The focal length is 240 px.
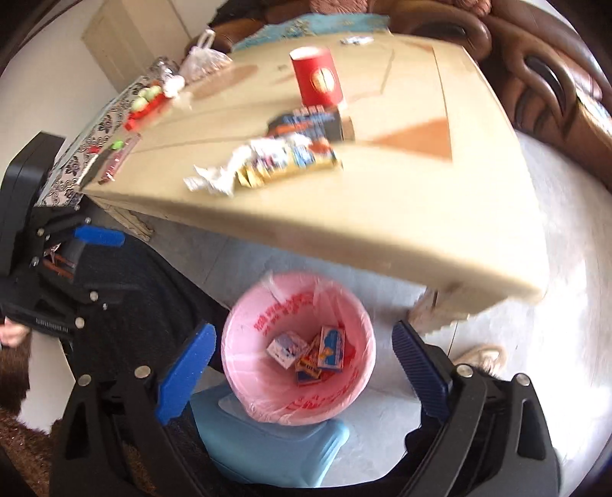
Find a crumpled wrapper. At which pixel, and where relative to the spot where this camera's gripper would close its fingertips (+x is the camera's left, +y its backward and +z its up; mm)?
(264, 164), offset (39, -86, 128)

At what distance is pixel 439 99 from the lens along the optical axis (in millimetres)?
249

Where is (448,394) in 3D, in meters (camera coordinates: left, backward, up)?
(-0.052, -0.061, -0.048)

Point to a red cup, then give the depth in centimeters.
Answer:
[316, 77], 23.0 centimeters

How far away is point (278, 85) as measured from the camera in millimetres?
357

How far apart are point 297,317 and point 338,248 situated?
13.78 inches

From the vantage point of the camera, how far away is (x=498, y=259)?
149 millimetres

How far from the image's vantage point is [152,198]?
30.3cm

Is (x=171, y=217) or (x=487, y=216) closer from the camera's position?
(x=487, y=216)

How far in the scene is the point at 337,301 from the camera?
1.315ft

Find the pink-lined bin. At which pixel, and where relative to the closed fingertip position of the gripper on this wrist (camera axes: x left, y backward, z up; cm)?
(245, 337), offset (11.2, -29.7, -11.5)

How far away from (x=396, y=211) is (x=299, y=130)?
0.133 m

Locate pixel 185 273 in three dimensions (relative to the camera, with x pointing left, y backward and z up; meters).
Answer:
(0.446, -0.815, -0.058)

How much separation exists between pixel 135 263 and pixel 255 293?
21.5 cm

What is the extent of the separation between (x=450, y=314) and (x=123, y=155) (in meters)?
0.782

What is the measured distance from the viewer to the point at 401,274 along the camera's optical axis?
21.2cm

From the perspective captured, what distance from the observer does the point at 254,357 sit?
0.441 m

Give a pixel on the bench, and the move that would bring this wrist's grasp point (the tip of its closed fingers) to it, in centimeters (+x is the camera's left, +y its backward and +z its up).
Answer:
[421,214], offset (-10.2, -5.4, 7.4)

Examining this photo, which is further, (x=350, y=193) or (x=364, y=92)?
(x=364, y=92)

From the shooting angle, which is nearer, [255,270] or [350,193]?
[350,193]

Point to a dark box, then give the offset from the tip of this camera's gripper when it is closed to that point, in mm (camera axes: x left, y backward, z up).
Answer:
(314, 124), offset (-11, -95, 180)

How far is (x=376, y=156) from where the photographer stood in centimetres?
22.2
